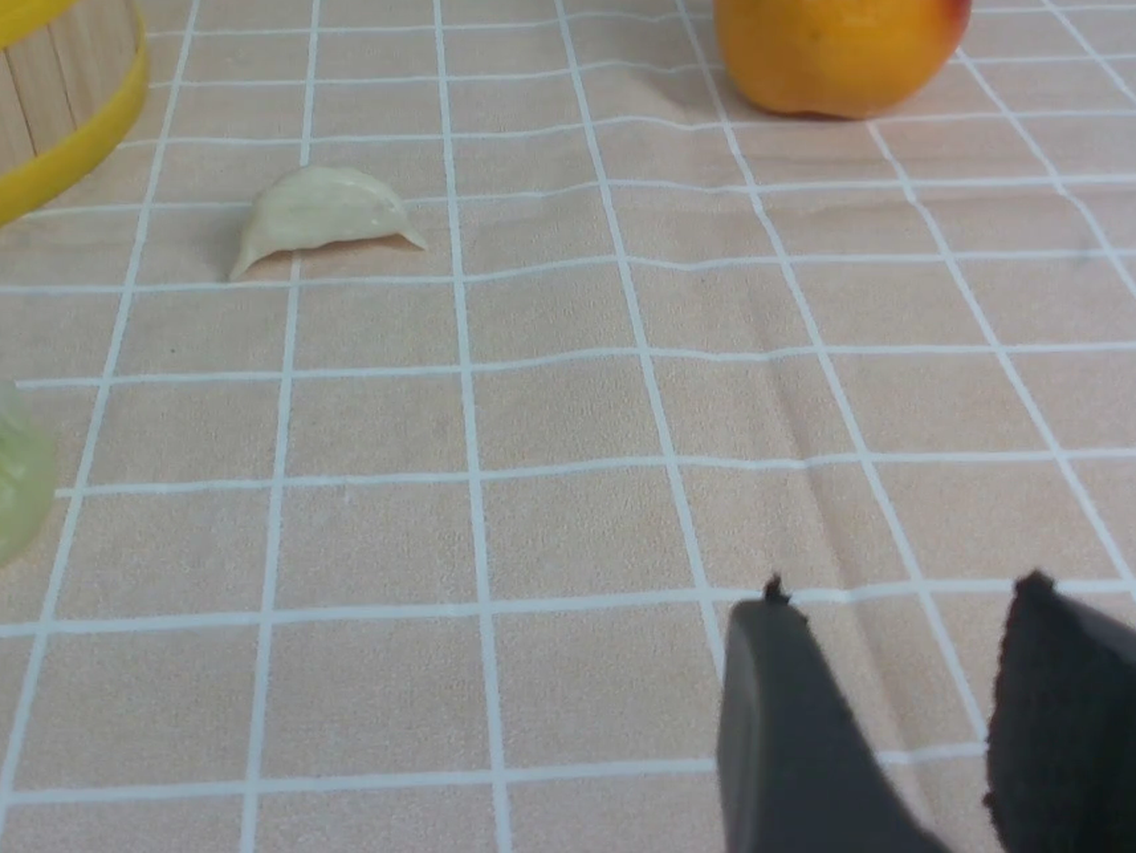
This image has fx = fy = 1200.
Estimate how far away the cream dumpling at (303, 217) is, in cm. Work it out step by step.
Real span ≈ 4.7 cm
Edge pixels: (242, 228), (402, 201)
Apparent span = √((402 − 242)² + (228 − 201)²) = 162 px
Depth = focal length × real span ÷ apparent span = 1200 × 4.7 ÷ 162 = 34.8 cm
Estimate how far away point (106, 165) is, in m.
0.402
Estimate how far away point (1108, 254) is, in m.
0.355
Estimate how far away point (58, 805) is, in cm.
23.4
